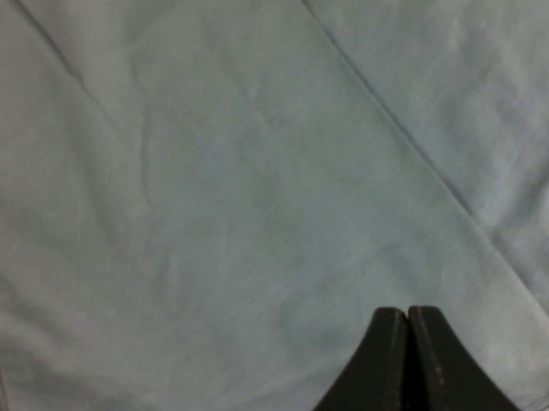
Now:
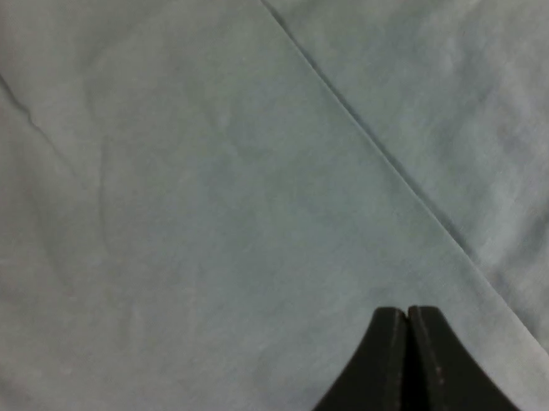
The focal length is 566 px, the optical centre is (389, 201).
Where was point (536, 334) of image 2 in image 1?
[530, 287]
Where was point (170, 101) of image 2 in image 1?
[205, 73]
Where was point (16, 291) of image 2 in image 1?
[64, 240]
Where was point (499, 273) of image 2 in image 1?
[497, 232]
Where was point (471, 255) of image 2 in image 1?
[473, 215]
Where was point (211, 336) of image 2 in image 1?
[239, 283]
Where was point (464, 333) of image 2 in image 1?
[465, 285]
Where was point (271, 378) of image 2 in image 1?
[292, 322]
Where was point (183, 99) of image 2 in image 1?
[217, 71]
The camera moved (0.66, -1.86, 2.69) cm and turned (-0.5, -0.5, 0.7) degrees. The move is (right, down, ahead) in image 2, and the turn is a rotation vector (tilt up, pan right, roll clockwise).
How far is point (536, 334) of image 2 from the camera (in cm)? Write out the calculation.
Same point in image 1: (530, 287)
Lens distortion: small
Without the rotation = (530, 287) rotated by (0.5, 0.5, -0.7) degrees = (536, 280)
Shift in y = 280 - 334 = -54 px
Pixels from centre = 280 - 201 = 79 px
Depth = (focal length * move down - pixels from centre * move ahead) / shift = (566 * (-1.86) - 79 * 2.69) / (-54) = (-1052.76 - 212.51) / (-54) = -1265.27 / (-54) = 23.4 cm
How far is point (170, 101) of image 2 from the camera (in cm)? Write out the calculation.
Same point in image 1: (205, 73)
Lens distortion: small
Without the rotation = (205, 73) rotated by (0.5, 0.5, -0.7) degrees = (209, 70)
Shift in x = 209 - 170 = 39 px
Pixels from centre = 209 - 389 = -180 px
Depth = (focal length * move right - pixels from centre * move ahead) / shift = (566 * 0.66 - (-180) * 2.69) / 39 = (373.56 - (-484.2)) / 39 = 857.76 / 39 = 22.0 cm
